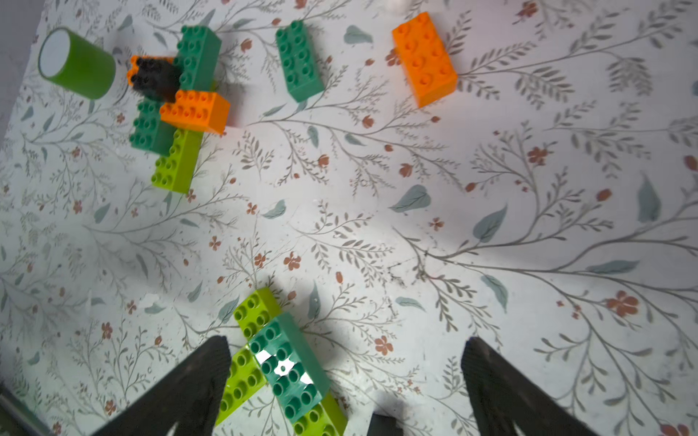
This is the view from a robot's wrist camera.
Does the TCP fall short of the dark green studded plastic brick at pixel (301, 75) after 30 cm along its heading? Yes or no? no
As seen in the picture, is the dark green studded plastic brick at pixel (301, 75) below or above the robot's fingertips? above
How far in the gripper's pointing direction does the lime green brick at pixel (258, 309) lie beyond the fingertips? 0.094 m
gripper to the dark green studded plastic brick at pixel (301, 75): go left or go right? left
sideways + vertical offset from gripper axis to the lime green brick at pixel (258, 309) 0.079 m to the left / 0.079 m down
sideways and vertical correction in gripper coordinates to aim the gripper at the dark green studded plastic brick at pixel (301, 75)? 0.044 m to the left / 0.094 m up
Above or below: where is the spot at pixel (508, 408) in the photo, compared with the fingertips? below
